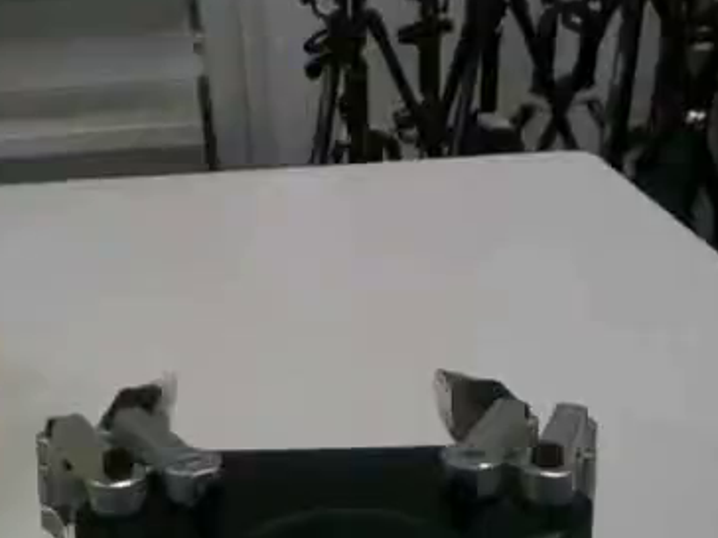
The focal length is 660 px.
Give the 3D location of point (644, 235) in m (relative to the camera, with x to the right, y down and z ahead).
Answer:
(0.217, -0.026, 0.522)

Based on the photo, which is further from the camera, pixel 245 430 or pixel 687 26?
pixel 687 26

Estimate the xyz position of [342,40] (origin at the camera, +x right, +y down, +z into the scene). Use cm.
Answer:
(-3.0, -39.1, 111.3)

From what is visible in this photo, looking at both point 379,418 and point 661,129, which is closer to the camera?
point 379,418

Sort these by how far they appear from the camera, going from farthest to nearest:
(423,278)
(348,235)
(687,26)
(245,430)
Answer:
(687,26) → (348,235) → (423,278) → (245,430)

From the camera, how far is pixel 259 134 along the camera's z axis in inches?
64.53

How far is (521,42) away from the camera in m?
1.349

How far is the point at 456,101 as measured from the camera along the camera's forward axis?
49.96 inches

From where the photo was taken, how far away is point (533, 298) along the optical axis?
44.3cm

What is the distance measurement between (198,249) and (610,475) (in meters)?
0.347

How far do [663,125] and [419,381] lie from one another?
1.099m

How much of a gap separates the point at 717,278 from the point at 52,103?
1.278 meters

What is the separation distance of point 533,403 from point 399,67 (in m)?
1.021

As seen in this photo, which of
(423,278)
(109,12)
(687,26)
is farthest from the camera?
(109,12)

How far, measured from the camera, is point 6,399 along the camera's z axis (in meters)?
0.357

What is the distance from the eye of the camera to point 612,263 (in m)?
0.483

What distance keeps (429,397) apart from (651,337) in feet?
0.468

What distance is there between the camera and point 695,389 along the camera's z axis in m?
0.356

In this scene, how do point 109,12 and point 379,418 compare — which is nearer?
point 379,418

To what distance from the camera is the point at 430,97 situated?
4.108ft

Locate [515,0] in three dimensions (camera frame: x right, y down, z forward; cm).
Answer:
(28.8, -49.6, 122.9)

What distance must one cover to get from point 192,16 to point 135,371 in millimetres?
735

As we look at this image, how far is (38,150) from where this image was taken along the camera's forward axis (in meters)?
1.103
